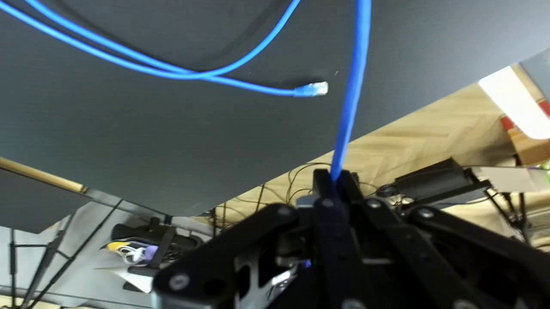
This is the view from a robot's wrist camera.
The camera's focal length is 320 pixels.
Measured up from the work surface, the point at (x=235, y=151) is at 0.0 centimeters.
